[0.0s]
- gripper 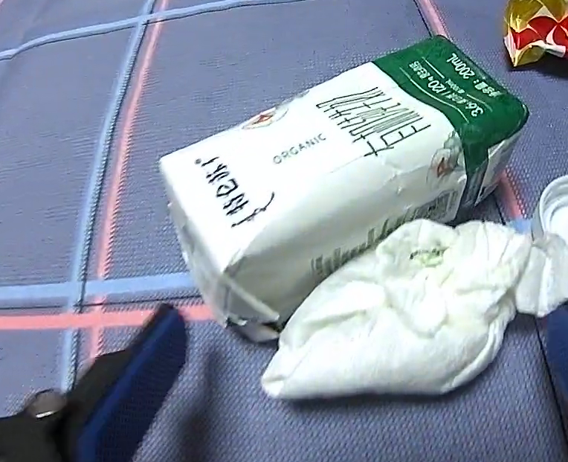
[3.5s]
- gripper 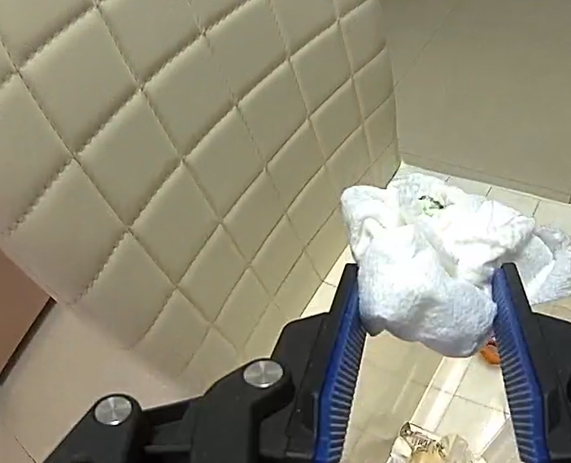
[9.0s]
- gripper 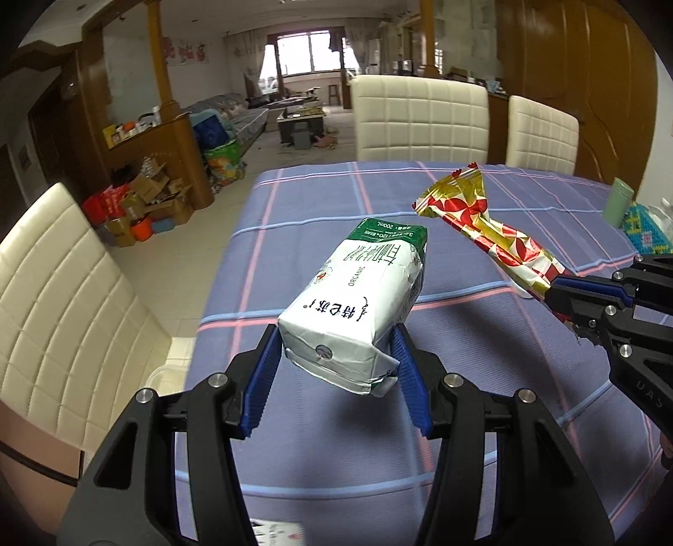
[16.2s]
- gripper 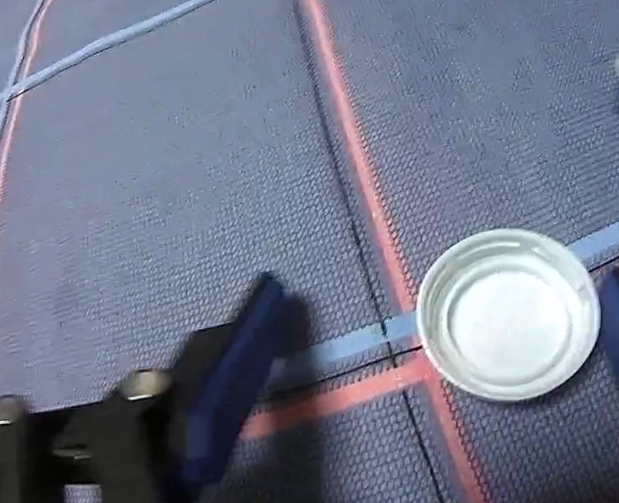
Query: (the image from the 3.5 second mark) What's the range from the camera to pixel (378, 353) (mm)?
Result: 495
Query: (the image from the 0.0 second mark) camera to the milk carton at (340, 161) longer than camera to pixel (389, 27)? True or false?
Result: False
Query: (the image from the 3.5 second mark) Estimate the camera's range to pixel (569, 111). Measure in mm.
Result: 1193
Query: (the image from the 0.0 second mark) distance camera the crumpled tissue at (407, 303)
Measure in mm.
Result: 105
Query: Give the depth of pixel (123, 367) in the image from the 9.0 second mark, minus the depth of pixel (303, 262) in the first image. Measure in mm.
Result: 276
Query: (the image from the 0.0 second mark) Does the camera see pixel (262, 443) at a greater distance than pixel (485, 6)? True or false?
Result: False
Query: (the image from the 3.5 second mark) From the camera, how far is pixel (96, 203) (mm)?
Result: 296
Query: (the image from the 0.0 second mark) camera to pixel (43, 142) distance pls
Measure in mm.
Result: 191
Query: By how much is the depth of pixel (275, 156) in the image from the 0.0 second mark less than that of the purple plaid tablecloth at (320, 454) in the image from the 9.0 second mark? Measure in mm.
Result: 42
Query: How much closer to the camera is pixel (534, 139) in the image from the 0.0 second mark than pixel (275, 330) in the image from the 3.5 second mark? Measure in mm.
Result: 348
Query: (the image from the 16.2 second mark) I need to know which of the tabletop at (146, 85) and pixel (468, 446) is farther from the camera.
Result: tabletop at (146, 85)
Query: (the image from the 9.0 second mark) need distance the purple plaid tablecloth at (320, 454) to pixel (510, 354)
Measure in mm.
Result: 195
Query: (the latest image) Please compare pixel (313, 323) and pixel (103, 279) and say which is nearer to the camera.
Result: pixel (313, 323)
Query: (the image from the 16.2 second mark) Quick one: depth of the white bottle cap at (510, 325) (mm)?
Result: 114
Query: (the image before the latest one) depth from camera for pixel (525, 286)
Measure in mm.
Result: 134
